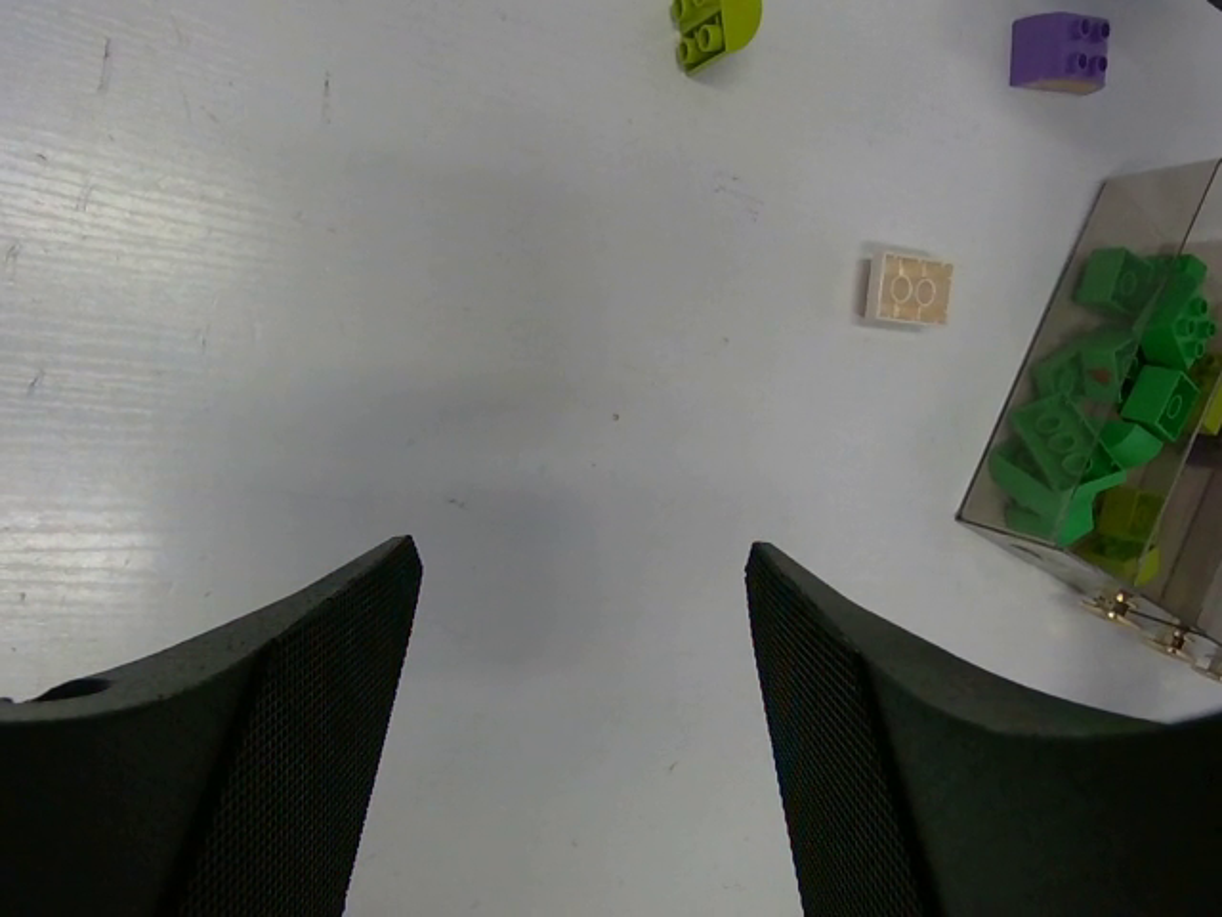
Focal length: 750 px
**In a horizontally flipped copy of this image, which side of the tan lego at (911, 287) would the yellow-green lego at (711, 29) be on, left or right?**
Right

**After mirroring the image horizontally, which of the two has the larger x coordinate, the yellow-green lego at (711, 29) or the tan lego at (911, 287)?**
The yellow-green lego

